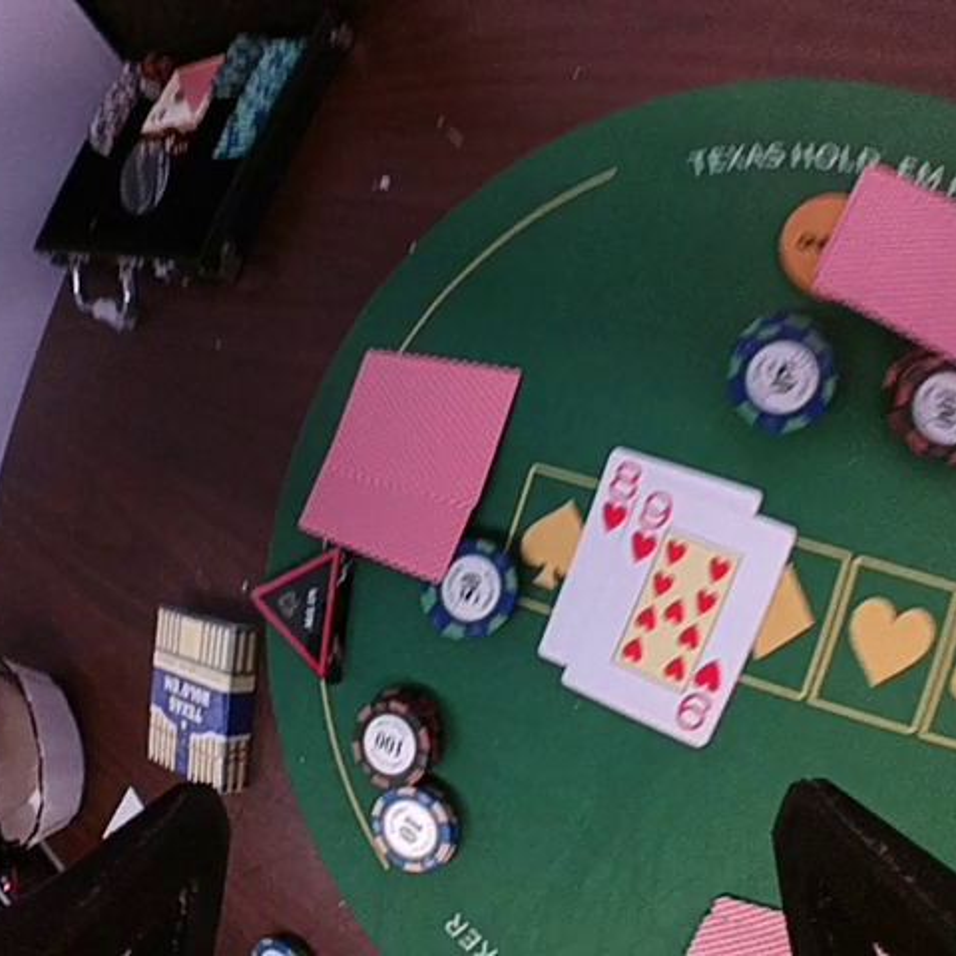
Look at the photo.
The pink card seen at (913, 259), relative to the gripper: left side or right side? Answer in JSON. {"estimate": "right"}
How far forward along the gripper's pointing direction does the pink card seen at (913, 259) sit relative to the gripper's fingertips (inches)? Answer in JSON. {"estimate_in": 6.9}
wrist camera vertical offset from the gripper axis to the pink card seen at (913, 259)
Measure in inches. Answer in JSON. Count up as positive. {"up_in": 3.0}
